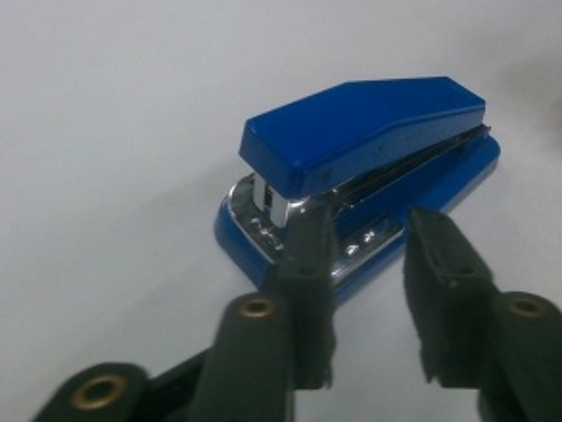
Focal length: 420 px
**Question:** What's the difference between how far pixel [231, 12] is and how far pixel [70, 225] is from the camera?
**Answer:** 4.3 inches

**Question:** Quick one: depth of pixel [553, 244]?
**Answer:** 6.6 inches

**Question:** How much distance separates the camera from pixel [100, 46]?
**Answer:** 9.1 inches

**Question:** I'd like the distance from the camera to pixel [167, 188].
**Answer:** 6.8 inches

**Question:** Report the depth value at pixel [66, 23].
**Answer:** 9.5 inches

**Question:** What is the depth value of pixel [188, 311]?
**Answer:** 5.5 inches

